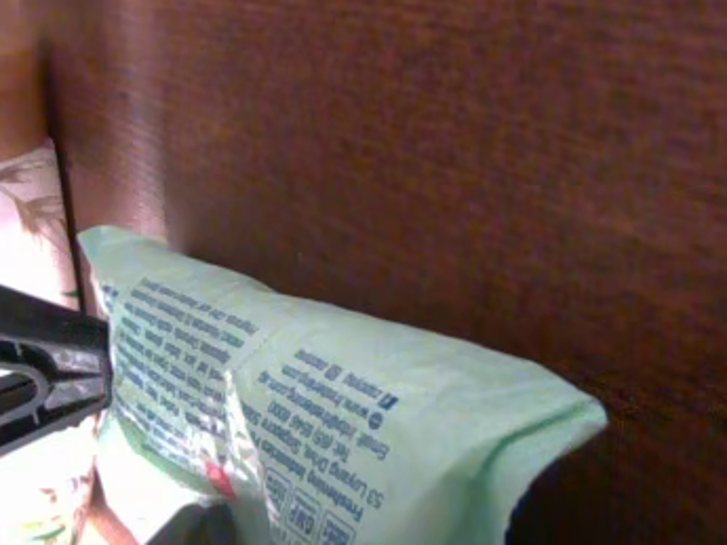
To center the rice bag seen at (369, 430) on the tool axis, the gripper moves 5 mm right and 24 mm up.
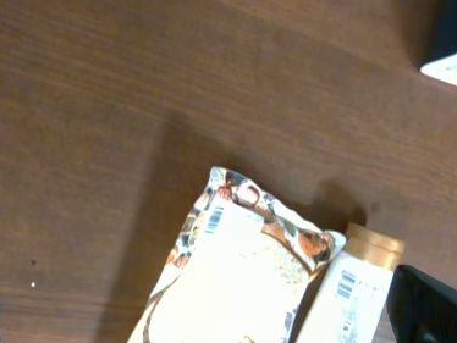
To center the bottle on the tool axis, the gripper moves 121 mm right and 196 mm down.
